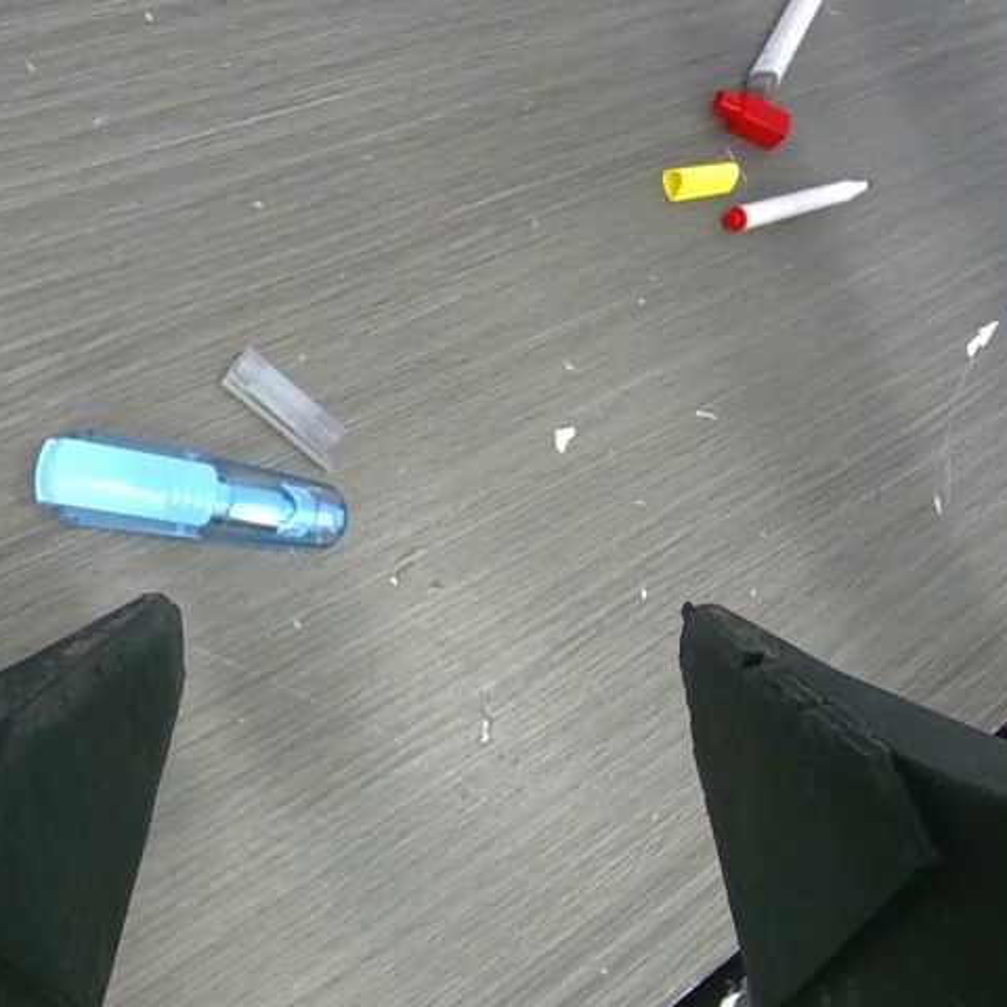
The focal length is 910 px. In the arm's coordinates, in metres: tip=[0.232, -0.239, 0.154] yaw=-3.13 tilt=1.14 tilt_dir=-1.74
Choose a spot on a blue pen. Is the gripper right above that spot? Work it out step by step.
Blue pen: pixel (120, 483)
Where the gripper would land: (265, 666)
Offset right in the picture ≈ -0.045 m
Offset up in the picture ≈ 0.049 m
Picture right, in the arm's axes = (cos(yaw), sin(yaw)) = (cos(-3.13), sin(-3.13)) = (-1.000, -0.012)
Picture up, in the arm's axes = (-sin(yaw), cos(yaw)) = (0.012, -1.000)
Move = offset right × picture right + offset up × picture up = -0.045 × (-1.000, -0.012) + 0.049 × (0.012, -1.000) = (0.046, -0.048) m
Goal = tip + move = (0.232, -0.239) + (0.046, -0.048) = (0.278, -0.287) m
Distance to move = √(0.046² + (-0.048)²) = 0.066 m
Lined up (within 0.02 m)? 0.066 ≥ 0.02, so no
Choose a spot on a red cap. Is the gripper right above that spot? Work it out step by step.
Red cap: pixel (756, 120)
Where the gripper would land: (265, 666)
Offset right in the picture ≈ 0.187 m
Offset up in the picture ≈ 0.224 m
Picture right, in the arm's axes = (cos(yaw), sin(yaw)) = (cos(-3.13), sin(-3.13)) = (-1.000, -0.012)
Picture up, in the arm's axes = (-sin(yaw), cos(yaw)) = (0.012, -1.000)
Move = offset right × picture right + offset up × picture up = 0.187 × (-1.000, -0.012) + 0.224 × (0.012, -1.000) = (-0.184, -0.226) m
Goal = tip + move = (0.232, -0.239) + (-0.184, -0.226) = (0.048, -0.465) m
Distance to move = √((-0.184)² + (-0.226)²) = 0.291 m
Lined up (within 0.02 m)? 0.291 ≥ 0.02, so no
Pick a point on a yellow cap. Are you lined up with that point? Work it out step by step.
Yellow cap: pixel (701, 179)
Where the gripper would land: (265, 666)
Offset right in the picture ≈ 0.161 m
Offset up in the picture ≈ 0.193 m
Picture right, in the arm's axes = (cos(yaw), sin(yaw)) = (cos(-3.13), sin(-3.13)) = (-1.000, -0.012)
Picture up, in the arm's axes = (-sin(yaw), cos(yaw)) = (0.012, -1.000)
Move = offset right × picture right + offset up × picture up = 0.161 × (-1.000, -0.012) + 0.193 × (0.012, -1.000) = (-0.159, -0.195) m
Goal = tip + move = (0.232, -0.239) + (-0.159, -0.195) = (0.073, -0.434) m
Distance to move = √((-0.159)² + (-0.195)²) = 0.252 m
Lined up (within 0.02 m)? 0.252 ≥ 0.02, so no
